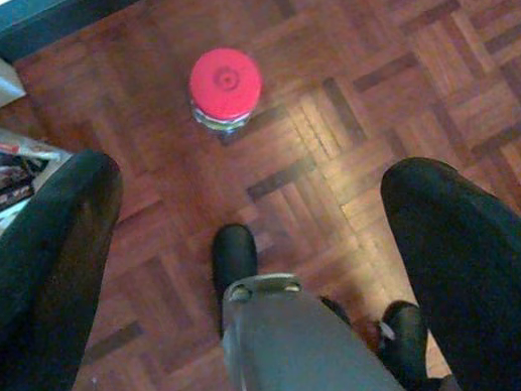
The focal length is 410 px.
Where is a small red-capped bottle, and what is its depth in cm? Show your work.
Position in the image: (226, 89)
Endpoints: (188, 81), (259, 98)
Size in the image = sqrt((259 - 188)**2 + (98 - 81)**2) = 73 px
Physical size ~ 10.1 cm
Depth = focal length * physical size / size in the image = 410 * 10.1 / 73 = 56.7 cm
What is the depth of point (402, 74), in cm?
70.8
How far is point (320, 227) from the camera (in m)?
0.68
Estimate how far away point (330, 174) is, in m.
0.68
